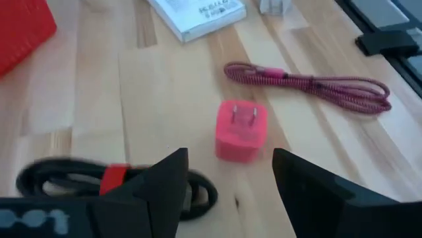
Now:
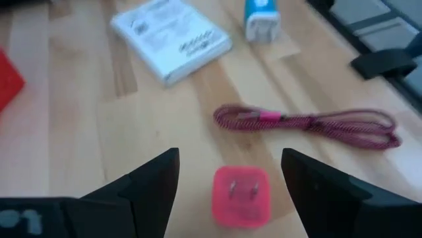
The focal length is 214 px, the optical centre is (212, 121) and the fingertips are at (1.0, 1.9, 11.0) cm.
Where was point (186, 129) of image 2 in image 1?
[197, 79]
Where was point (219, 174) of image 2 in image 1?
[223, 105]
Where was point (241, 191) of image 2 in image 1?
[242, 118]
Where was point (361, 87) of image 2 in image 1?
[361, 61]
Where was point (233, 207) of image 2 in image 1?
[234, 130]
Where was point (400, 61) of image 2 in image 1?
[402, 41]
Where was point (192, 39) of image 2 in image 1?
[210, 4]
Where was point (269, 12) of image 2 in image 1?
out of view
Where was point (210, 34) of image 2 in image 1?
[226, 1]
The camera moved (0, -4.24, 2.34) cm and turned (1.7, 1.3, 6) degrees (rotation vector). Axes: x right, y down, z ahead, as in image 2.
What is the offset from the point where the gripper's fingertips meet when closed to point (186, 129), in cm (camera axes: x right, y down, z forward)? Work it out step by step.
In image 1: (197, 79)
Lens distortion: small
Corrected for the turn = (197, 79) rotated by (-1.7, -1.3, -6) degrees = (188, 88)
Disparity in y = 88 − 129 = -41 px
Pixels from centre = 88 − 121 = -33 px
Depth = (focal length × move down − pixels from centre × move ahead) ÷ disparity = (214 × (-4.24) − (-33) × 2.34) ÷ (-41) = (-907.36 − (-77.22)) ÷ (-41) = -830.14 ÷ (-41) = 20.2 cm
Right of the camera = (x − centre x) × depth ÷ focal length = (186 − 212) × 20.2 ÷ 214 = -2.5 cm
Down from the camera = (y − centre y) × depth ÷ focal length = (129 − 121) × 20.2 ÷ 214 = 0.8 cm
Offset = (right, down, depth) − fingertips = (-2.5, 0.8, 20.2) − (1.0, 1.9, 11.0) = (-3.5, -1.1, 9.2) cm
Between the fingers? no
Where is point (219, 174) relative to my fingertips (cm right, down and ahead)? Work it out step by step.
In image 1: (223, 105)
Lens distortion: small
Corrected for the turn = (223, 105) rotated by (-1.7, -1.3, -6) degrees = (217, 111)
Disparity in y = 111 − 174 = -63 px
Pixels from centre = 111 − 121 = -10 px
Depth = (focal length × move down − pixels from centre × move ahead) ÷ disparity = (214 × (-4.24) − (-10) × 2.34) ÷ (-63) = (-907.36 − (-23.4)) ÷ (-63) = -883.96 ÷ (-63) = 14.0 cm
Right of the camera = (x − centre x) × depth ÷ focal length = (219 − 212) × 14.0 ÷ 214 = 0.5 cm
Down from the camera = (y − centre y) × depth ÷ focal length = (174 − 121) × 14.0 ÷ 214 = 3.5 cm
Offset = (right, down, depth) − fingertips = (0.5, 3.5, 14.0) − (1.0, 1.9, 11.0) = (-0.5, 1.6, 3.0) cm
Between the fingers? no
